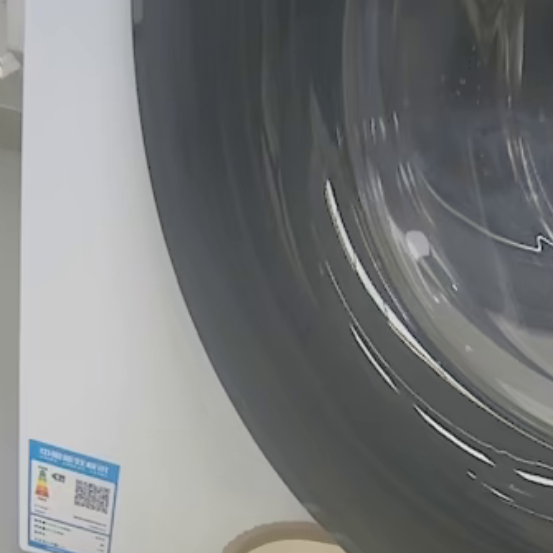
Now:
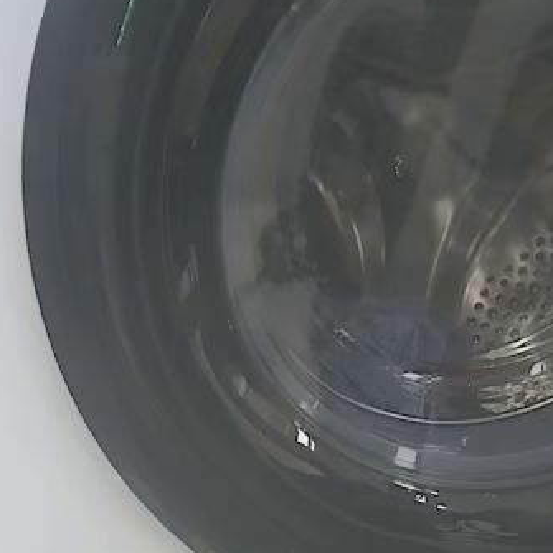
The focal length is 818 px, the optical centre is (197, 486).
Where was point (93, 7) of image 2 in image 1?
out of view
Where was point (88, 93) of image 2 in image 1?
out of view
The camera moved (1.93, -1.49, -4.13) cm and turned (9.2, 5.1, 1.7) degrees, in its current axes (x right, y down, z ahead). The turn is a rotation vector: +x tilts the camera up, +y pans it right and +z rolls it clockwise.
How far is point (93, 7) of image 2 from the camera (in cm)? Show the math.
In image 1: out of view, so can't triangulate
Estimated depth ≈ 35.2 cm
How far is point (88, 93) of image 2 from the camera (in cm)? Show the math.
In image 1: out of view, so can't triangulate
Estimated depth ≈ 36.9 cm
